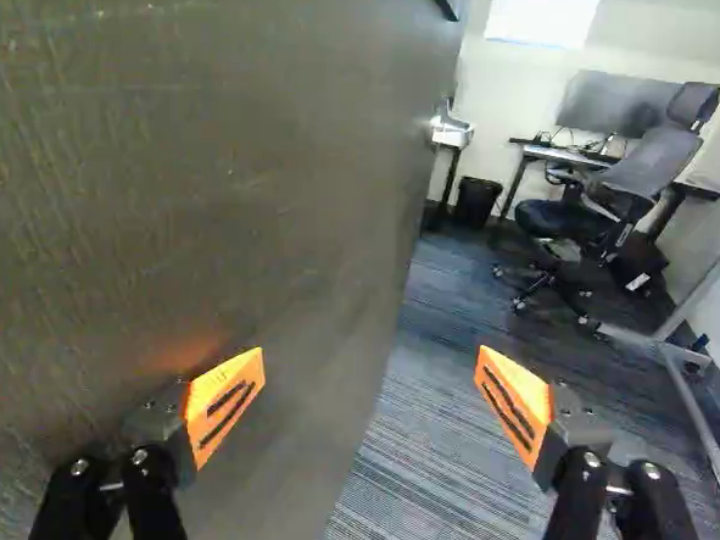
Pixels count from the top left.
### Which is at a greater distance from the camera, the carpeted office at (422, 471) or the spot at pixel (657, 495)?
carpeted office at (422, 471)

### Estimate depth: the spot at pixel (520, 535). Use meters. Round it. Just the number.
0.79

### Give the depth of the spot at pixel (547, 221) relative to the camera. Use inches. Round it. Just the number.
62

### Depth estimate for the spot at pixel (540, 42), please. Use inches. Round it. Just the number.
87

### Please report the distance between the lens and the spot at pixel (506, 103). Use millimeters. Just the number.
2463

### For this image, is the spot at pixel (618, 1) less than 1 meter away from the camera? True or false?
False.

